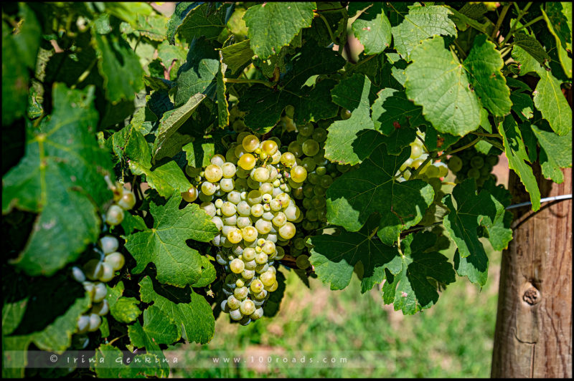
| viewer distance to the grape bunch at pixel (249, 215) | 56.2 centimetres |
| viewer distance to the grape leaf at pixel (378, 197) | 54.2 centimetres |
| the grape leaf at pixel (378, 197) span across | 8.8 centimetres |
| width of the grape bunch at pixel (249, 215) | 10.4 centimetres |
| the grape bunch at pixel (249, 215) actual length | 16.3 centimetres |
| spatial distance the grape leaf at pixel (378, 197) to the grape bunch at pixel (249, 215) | 11.2 centimetres |
